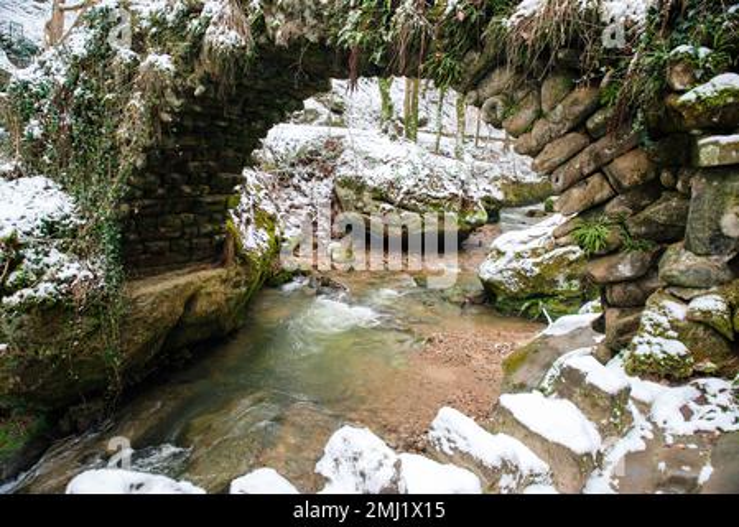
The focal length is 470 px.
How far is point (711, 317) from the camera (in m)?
2.451
